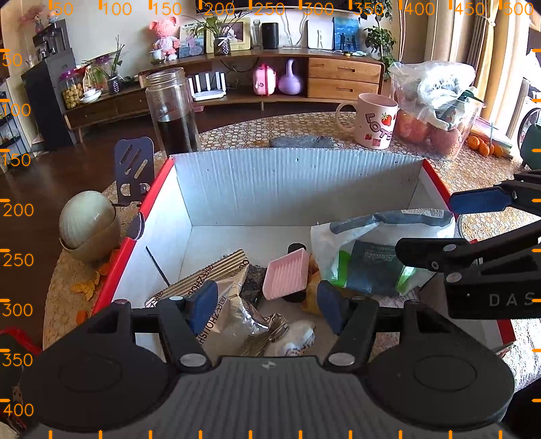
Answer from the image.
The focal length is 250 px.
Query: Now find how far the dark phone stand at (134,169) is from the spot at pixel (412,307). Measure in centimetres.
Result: Approx. 29.5 centimeters.
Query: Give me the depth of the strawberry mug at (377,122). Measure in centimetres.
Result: Approx. 40.7 centimeters.
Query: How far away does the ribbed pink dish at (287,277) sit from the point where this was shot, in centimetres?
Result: Approx. 22.4 centimeters.
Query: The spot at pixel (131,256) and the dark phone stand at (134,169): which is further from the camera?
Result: The dark phone stand at (134,169).
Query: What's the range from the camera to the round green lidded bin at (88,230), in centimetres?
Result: Approx. 24.1 centimeters.
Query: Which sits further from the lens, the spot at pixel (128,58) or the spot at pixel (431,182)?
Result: The spot at pixel (128,58).
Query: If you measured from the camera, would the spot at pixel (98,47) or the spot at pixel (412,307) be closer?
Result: The spot at pixel (412,307).
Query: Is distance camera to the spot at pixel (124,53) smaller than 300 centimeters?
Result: Yep.
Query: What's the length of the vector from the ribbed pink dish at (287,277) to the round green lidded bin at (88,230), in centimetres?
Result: Approx. 23.0 centimeters.
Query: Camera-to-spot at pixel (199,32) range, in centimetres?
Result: Approx. 139.2 centimeters.
